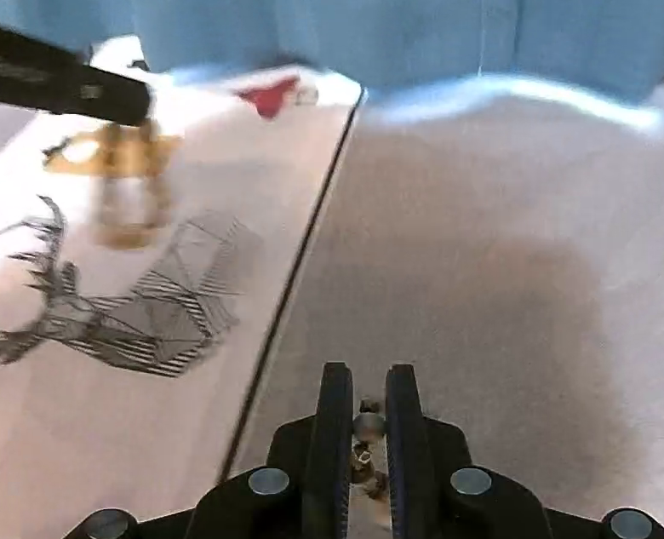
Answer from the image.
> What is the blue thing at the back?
It looks like a hanging curtain or cloth.
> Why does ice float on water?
Ice is less dense than liquid water.
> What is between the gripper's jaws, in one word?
Beads
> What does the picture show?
A black gripper points over a pale surface with a black line drawing of an antlered animal on the left, and a blue curtain-like backdrop behind.
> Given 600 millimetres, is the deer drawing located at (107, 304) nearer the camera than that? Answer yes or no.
Yes.
